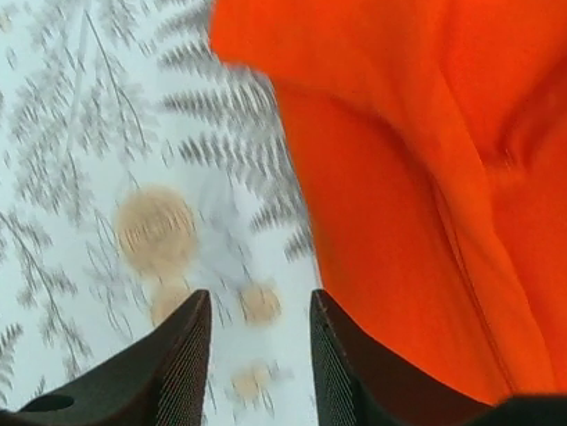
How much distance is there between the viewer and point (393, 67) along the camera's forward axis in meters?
0.191

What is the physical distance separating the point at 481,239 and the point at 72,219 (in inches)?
7.08

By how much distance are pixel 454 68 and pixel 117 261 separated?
16.6cm

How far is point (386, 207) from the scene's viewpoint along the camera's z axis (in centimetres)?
21.4

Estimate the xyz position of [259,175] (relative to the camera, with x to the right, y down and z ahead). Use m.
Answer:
(-0.010, -0.016, 0.231)

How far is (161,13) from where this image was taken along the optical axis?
233mm

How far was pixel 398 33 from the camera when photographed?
19.0cm

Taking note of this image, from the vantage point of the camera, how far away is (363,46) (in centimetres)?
19.3

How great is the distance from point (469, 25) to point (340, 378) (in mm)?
157

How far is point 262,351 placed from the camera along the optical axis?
0.787ft

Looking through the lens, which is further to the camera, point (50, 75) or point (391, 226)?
point (50, 75)

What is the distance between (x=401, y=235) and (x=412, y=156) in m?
0.032

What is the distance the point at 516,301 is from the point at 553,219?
1.31 inches

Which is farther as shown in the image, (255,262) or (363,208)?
(255,262)

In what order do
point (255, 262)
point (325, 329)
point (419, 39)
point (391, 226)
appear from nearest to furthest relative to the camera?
point (325, 329)
point (419, 39)
point (391, 226)
point (255, 262)

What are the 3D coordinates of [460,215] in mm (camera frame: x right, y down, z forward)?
(62, 1, 194)

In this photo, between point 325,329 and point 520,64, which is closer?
point 325,329

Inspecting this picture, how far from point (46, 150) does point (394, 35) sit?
0.165 m

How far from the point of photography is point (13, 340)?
26.9cm

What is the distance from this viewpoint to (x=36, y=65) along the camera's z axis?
0.249m

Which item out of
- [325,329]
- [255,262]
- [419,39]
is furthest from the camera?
[255,262]

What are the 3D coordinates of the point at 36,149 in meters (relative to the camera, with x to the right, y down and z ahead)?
(-0.117, -0.030, 0.254)

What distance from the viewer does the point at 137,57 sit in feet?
0.780
